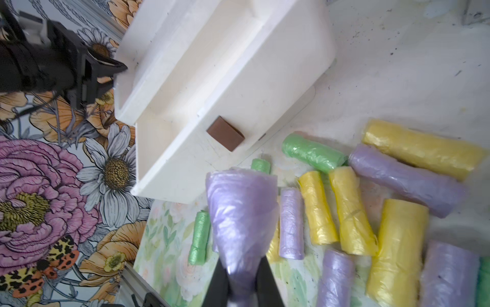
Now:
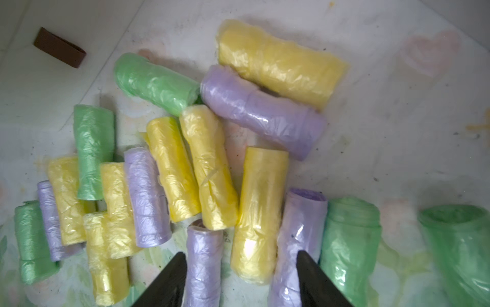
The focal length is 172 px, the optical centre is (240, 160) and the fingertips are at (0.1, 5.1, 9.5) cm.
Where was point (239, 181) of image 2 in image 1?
[375, 224]
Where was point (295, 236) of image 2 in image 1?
[443, 277]
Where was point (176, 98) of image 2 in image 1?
[329, 161]
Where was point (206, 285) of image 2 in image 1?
[339, 302]
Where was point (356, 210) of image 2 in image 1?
out of view
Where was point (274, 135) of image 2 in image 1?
[414, 193]
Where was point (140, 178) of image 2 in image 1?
[292, 207]
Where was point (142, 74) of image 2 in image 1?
[304, 145]
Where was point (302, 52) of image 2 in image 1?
[440, 140]
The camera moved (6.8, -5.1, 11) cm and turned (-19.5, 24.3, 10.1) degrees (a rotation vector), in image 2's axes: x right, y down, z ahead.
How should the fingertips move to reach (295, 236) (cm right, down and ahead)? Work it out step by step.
In image 1: (443, 277)
Lens distortion: small
Corrected for the turn = (443, 277) rotated by (19.5, -24.3, -10.1) degrees = (318, 167)
Parallax in y = 167 - 236 = -69 px
Pixels from centre = 167 - 160 = 7 px
Depth = (focal length * move down - pixels from centre * move ahead) / parallax = (172 * (-5.1) - 7 * 11) / (-69) = (-877.2 - 77) / (-69) = -954.2 / (-69) = 13.8 cm
Right of the camera: about 4.4 cm
Down from the camera: about 5.7 cm
Offset = (right, down, depth) - fingertips = (4.4, 5.7, 13.8) - (0.1, 5.1, 9.5) = (4.3, 0.6, 4.3) cm
Would closing now pinch that exact spot? no
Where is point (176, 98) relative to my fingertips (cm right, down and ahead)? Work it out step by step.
In image 1: (329, 161)
Lens distortion: small
Corrected for the turn = (329, 161) rotated by (19.5, -24.3, -10.1) degrees = (246, 94)
Parallax in x = 246 - 176 = 70 px
Pixels from centre = 246 - 240 = 6 px
Depth = (focal length * move right - pixels from centre * move ahead) / parallax = (172 * 6.8 - 6 * 11) / 70 = (1169.6 - 66) / 70 = 1103.6 / 70 = 15.8 cm
Right of the camera: about -5.9 cm
Down from the camera: about -5.2 cm
Offset = (right, down, depth) - fingertips = (-5.9, -5.2, 15.8) - (0.1, 5.1, 9.5) = (-6.0, -10.3, 6.3) cm
Would closing now pinch that exact spot? no
